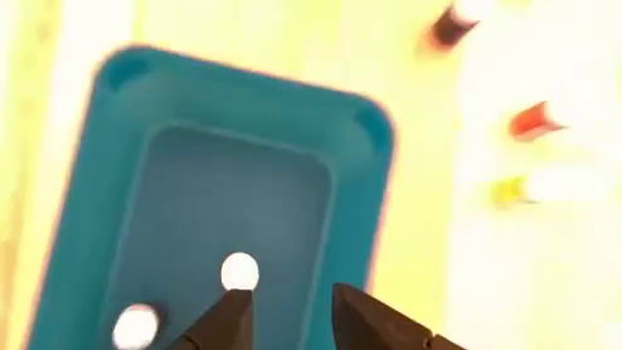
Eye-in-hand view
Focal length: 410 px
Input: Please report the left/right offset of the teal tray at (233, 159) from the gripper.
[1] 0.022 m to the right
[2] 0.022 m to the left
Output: [2] 0.022 m to the left
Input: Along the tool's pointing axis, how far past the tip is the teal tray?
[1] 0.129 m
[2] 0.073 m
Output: [1] 0.129 m
